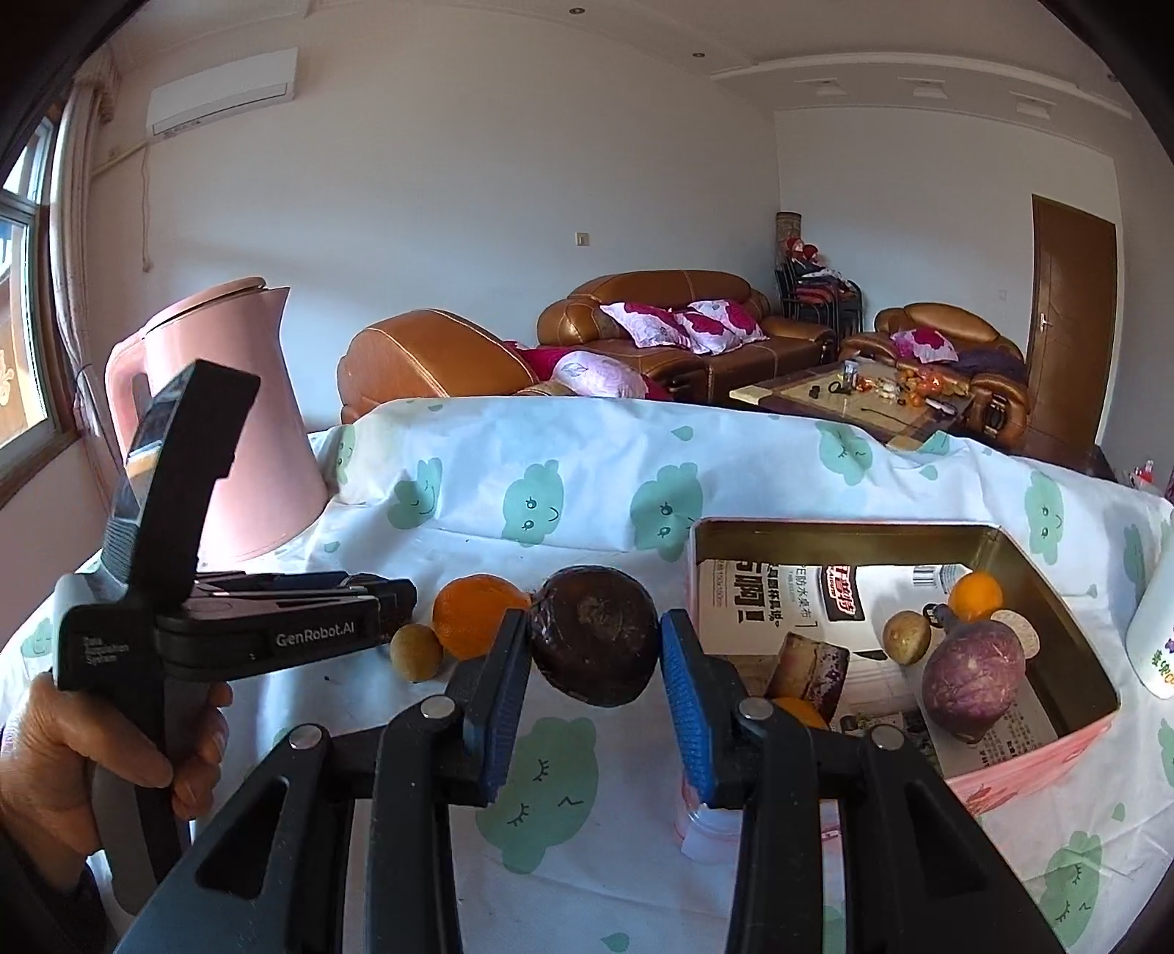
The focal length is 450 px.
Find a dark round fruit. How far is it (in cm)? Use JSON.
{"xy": [595, 635], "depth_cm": 11.0}
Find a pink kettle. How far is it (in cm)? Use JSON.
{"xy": [271, 453], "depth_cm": 29.1}
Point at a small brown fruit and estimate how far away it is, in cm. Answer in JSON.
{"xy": [417, 650], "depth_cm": 19.0}
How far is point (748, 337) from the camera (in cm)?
270.4
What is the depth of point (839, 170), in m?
2.898
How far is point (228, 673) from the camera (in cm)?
9.3
